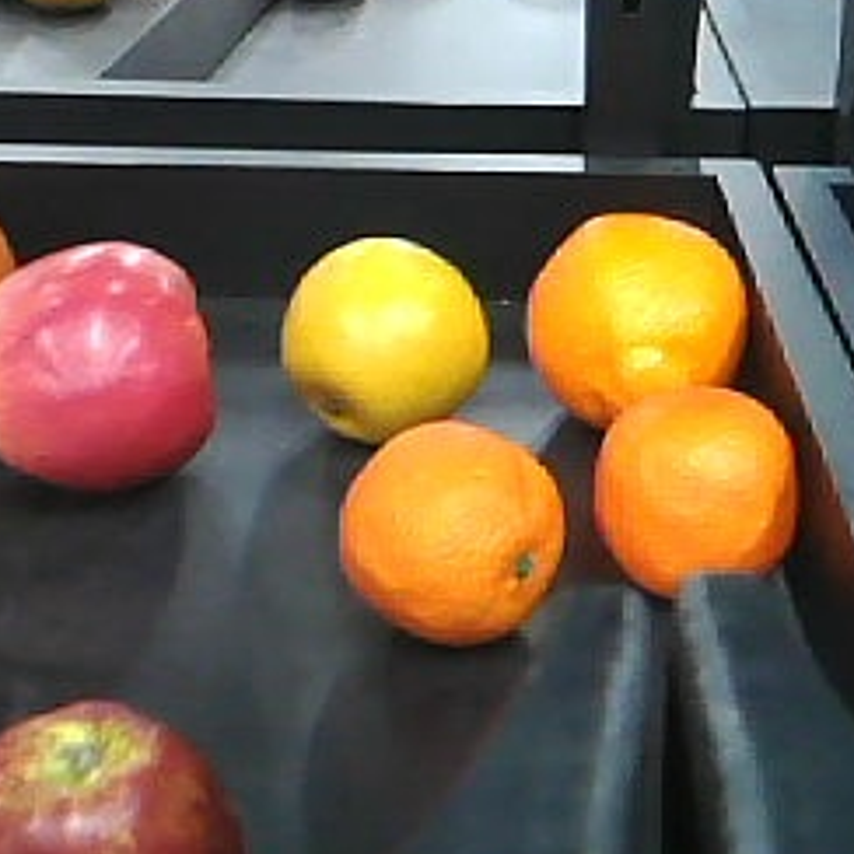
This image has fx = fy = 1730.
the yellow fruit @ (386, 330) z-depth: 679 mm
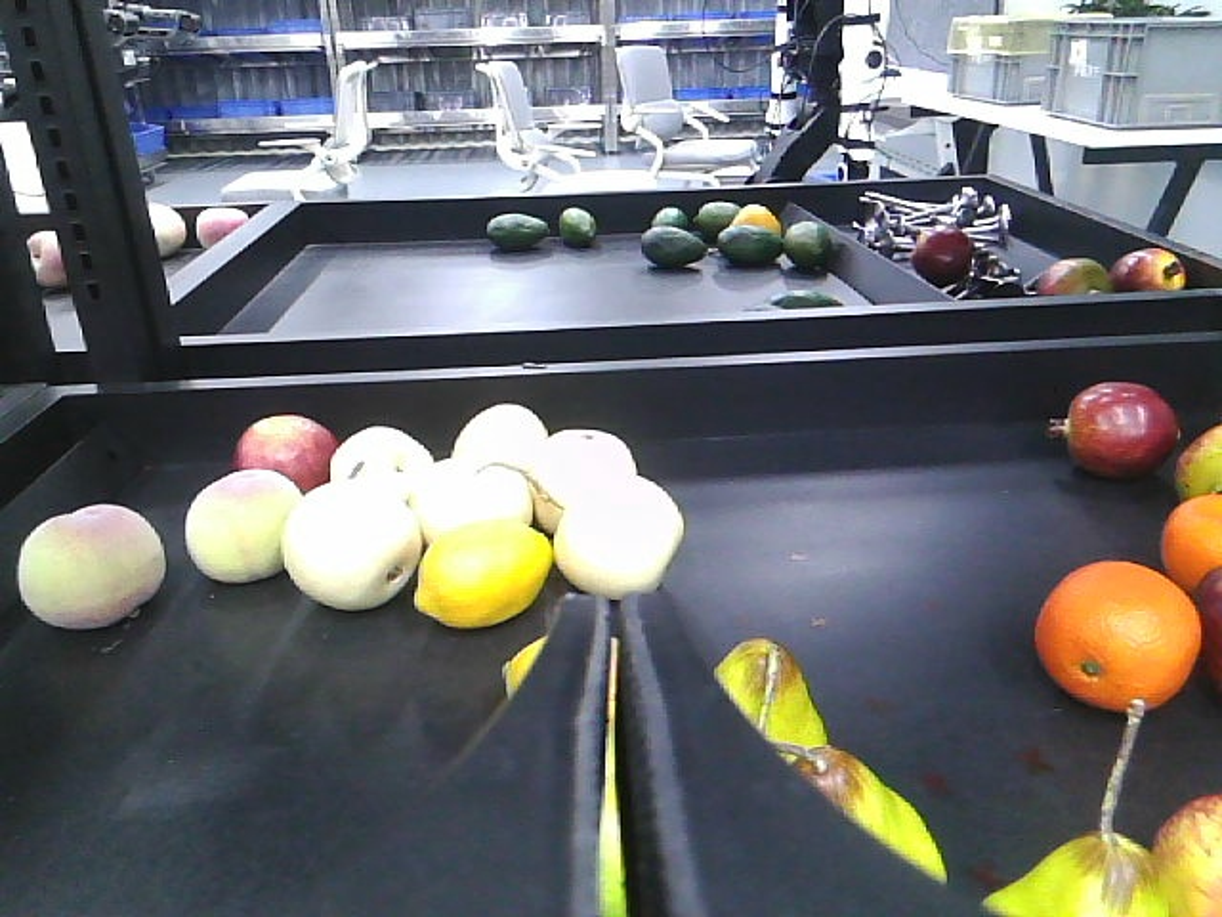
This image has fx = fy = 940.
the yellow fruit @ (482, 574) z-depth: 574 mm
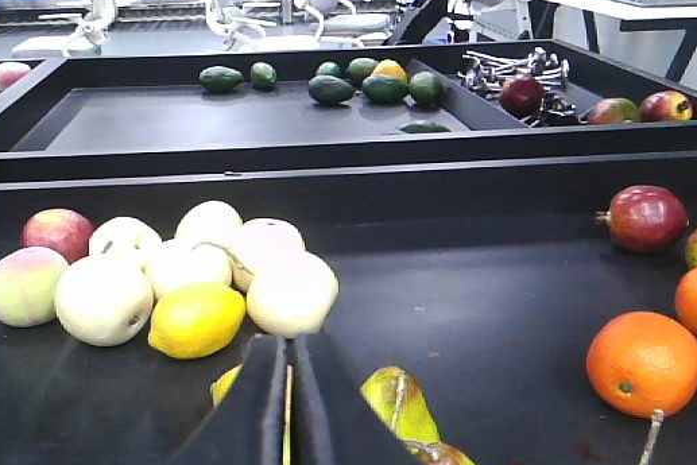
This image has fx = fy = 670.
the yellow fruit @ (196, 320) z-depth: 574 mm
